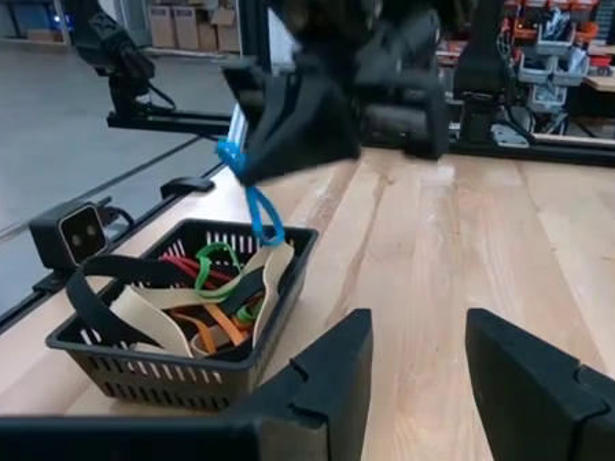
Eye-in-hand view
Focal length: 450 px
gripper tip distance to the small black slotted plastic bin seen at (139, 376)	19.8 centimetres
